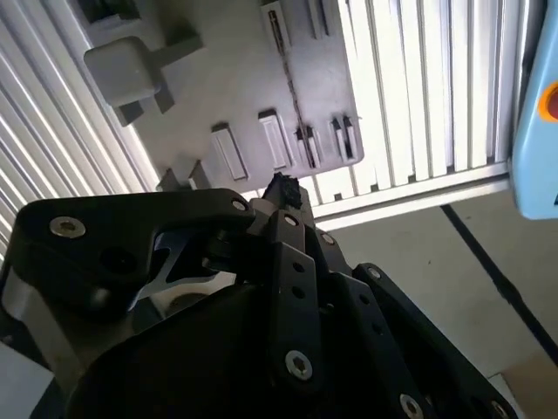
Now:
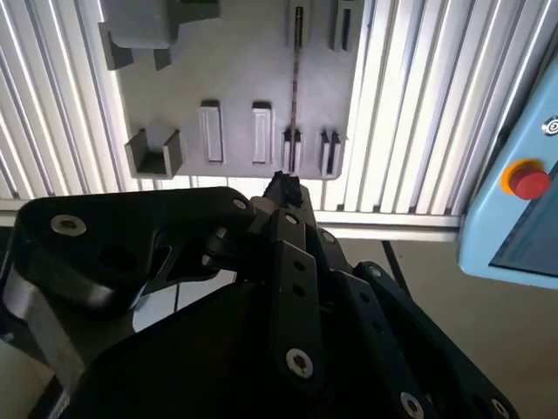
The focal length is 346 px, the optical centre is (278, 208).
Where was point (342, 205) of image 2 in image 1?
[375, 185]
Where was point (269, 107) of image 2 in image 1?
[274, 113]
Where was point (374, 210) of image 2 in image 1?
[410, 181]
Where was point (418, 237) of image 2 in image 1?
[466, 195]
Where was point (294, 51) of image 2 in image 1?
[279, 53]
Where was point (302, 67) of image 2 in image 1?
[292, 66]
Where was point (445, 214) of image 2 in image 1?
[488, 163]
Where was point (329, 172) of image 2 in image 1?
[349, 157]
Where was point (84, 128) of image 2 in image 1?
[120, 183]
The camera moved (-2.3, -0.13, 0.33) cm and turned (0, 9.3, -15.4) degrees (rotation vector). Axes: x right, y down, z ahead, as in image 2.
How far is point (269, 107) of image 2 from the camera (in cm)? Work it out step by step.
In image 1: (274, 113)
Lens distortion: small
Without the rotation = (274, 113) rotated by (0, -9.3, 15.4) degrees = (244, 107)
Disparity in x = 244 - 269 = -25 px
Pixels from centre = 244 - 278 = -34 px
Depth = (focal length × move right - pixels from centre × move ahead) / disparity = (346 × (-2.3) - (-34) × 0.33) / (-25) = (-795.8 - (-11.22)) / (-25) = -784.58 / (-25) = 31.4 cm
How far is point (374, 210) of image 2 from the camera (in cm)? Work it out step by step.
In image 1: (410, 181)
Lens distortion: small
Without the rotation = (410, 181) rotated by (0, -9.3, 15.4) degrees = (352, 209)
Disparity in x = 352 - 374 = -22 px
Pixels from centre = 352 - 278 = 74 px
Depth = (focal length × move right - pixels from centre × move ahead) / disparity = (346 × (-2.3) - 74 × 0.33) / (-22) = (-795.8 - 24.42) / (-22) = -820.22 / (-22) = 37.3 cm
